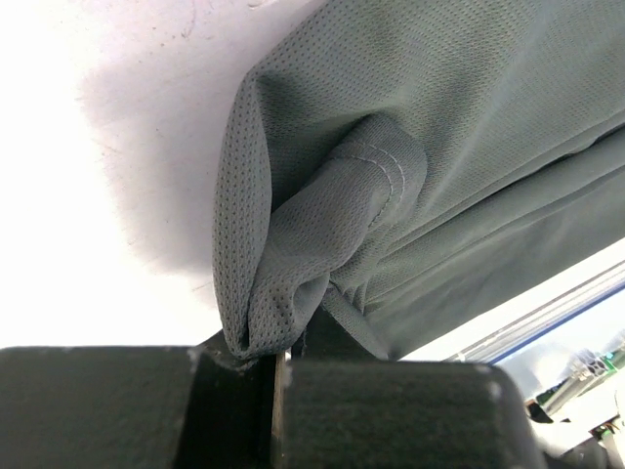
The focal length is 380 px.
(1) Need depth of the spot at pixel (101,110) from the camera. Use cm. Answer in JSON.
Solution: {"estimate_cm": 9}
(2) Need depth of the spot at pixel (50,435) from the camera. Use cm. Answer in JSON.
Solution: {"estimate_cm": 3}
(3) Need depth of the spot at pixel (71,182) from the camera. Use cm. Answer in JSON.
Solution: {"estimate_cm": 9}
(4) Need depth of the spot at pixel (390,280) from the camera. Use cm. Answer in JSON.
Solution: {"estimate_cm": 17}
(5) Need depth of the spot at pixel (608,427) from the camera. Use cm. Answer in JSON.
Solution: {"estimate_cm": 91}
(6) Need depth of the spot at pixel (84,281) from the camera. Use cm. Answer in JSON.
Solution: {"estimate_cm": 12}
